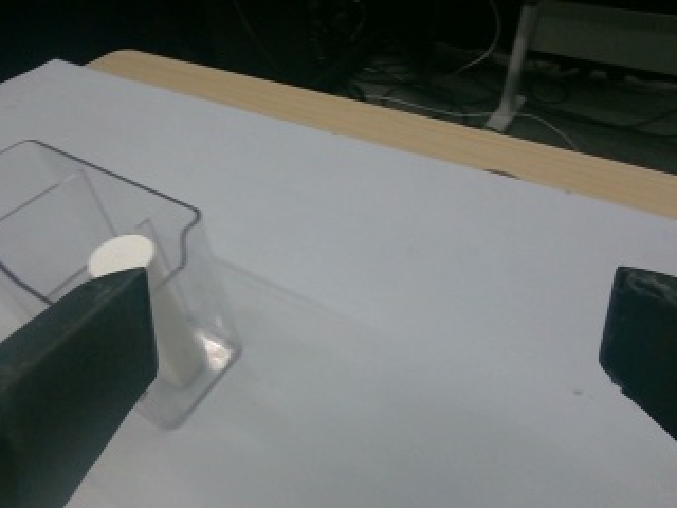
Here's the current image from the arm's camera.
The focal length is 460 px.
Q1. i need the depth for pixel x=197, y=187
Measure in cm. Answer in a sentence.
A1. The estimated depth of pixel x=197, y=187 from the camera is 36.8 cm.

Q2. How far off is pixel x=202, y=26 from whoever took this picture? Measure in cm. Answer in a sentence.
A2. The camera is separated from pixel x=202, y=26 by 145.9 cm.

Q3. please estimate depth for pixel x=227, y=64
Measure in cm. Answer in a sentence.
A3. Pixel x=227, y=64 sits 154.4 cm from the camera.

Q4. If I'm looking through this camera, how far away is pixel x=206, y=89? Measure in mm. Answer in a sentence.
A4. From the viewpoint of this photo, pixel x=206, y=89 is 528 mm away.

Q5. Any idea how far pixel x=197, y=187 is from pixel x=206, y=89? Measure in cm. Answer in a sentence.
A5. The distance of pixel x=197, y=187 from pixel x=206, y=89 is about 21.3 cm.

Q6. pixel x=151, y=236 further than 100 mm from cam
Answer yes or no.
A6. Yes

